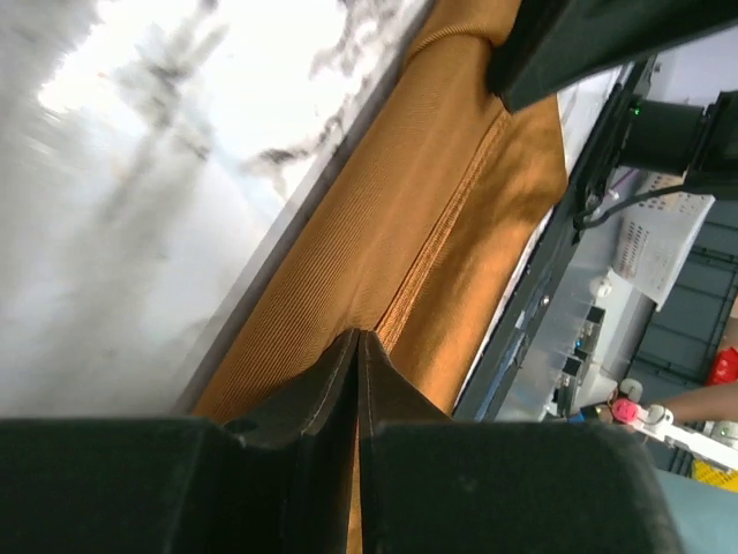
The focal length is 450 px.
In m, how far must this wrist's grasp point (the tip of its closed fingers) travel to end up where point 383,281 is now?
0.022

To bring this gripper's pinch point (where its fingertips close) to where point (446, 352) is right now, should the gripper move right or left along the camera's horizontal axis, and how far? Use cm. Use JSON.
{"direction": "right", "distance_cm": 4.0}

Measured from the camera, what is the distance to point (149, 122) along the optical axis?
7.6cm

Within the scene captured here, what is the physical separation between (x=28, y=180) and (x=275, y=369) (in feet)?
0.211

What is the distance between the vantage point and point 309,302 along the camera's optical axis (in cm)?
11.4

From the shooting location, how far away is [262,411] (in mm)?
79

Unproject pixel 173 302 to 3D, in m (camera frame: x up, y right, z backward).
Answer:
(-0.004, -0.041, -0.092)

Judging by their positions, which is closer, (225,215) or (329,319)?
(225,215)

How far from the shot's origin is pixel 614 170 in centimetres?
43.3

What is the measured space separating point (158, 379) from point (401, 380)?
5.2 cm

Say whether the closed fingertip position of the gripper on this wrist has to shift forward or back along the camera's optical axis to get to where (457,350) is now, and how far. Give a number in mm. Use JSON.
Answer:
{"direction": "forward", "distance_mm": 64}

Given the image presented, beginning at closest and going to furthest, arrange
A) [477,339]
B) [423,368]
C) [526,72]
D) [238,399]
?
[238,399], [526,72], [423,368], [477,339]

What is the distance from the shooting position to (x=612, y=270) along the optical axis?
2.879 feet

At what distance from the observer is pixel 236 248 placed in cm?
10.1

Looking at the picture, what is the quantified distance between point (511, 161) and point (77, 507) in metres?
0.217

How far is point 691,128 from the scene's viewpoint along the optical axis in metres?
0.384

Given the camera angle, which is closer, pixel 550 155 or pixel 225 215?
pixel 225 215

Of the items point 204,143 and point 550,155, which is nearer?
point 204,143

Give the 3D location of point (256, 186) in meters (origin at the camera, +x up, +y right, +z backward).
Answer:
(0.021, -0.025, -0.099)

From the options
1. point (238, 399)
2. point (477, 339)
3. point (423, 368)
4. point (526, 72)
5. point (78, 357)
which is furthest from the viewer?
point (477, 339)

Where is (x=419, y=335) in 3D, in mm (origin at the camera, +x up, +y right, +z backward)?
(-22, 20, -191)

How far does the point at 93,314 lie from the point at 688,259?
2598mm

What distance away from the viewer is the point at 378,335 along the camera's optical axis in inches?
6.30

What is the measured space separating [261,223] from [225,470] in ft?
0.251

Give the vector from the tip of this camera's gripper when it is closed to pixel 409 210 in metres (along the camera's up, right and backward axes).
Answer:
(0.042, 0.019, 0.001)

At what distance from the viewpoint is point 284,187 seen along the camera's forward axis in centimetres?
10.6

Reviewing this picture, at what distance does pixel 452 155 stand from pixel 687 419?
993mm
